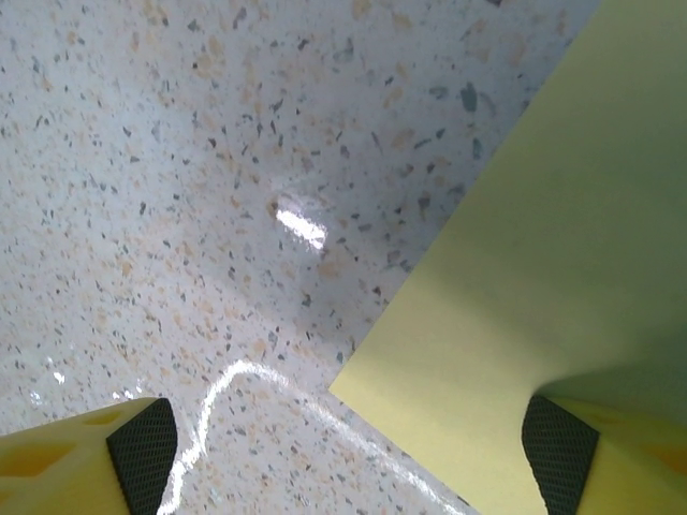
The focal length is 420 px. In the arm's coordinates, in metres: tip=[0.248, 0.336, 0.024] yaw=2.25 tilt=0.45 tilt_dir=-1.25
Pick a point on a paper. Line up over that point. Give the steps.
Paper: pixel (550, 284)
Spot straight below the gripper: (377, 378)
Offset right in the image ≈ 0.036 m
Offset up in the image ≈ 0.032 m
Image right, in the arm's axes = (cos(yaw), sin(yaw)) = (cos(2.25), sin(2.25)) = (-0.628, 0.778)
Image up, in the arm's axes = (-sin(yaw), cos(yaw)) = (-0.778, -0.628)
Move = offset right · image right + offset up · image up = 0.036 · (-0.628, 0.778) + 0.032 · (-0.778, -0.628) = (-0.048, 0.008) m
New position = tip + move = (0.248, 0.336) + (-0.048, 0.008) = (0.200, 0.344) m
Length of the move = √((-0.048)² + 0.008²) = 0.049 m
Lined up before the move (within 0.02 m)? 0.049 ≥ 0.02, so no
